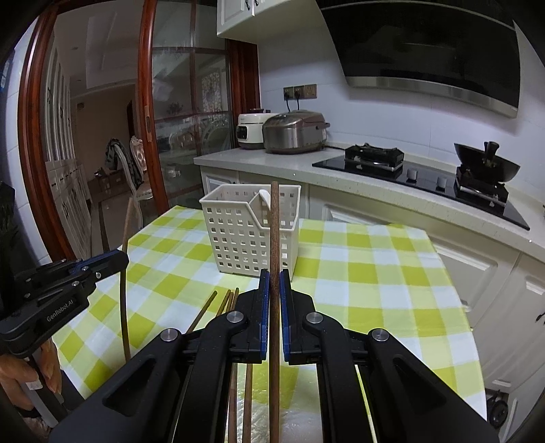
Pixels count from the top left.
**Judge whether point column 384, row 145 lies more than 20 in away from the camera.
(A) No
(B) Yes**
(B) Yes

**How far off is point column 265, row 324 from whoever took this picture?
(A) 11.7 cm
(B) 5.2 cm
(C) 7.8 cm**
(C) 7.8 cm

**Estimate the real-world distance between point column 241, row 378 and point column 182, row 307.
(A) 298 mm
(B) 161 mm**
(B) 161 mm

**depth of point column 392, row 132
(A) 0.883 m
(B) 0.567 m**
(A) 0.883 m

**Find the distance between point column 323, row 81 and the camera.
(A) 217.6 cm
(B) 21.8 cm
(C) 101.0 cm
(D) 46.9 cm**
(C) 101.0 cm

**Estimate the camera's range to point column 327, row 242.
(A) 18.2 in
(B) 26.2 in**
(A) 18.2 in

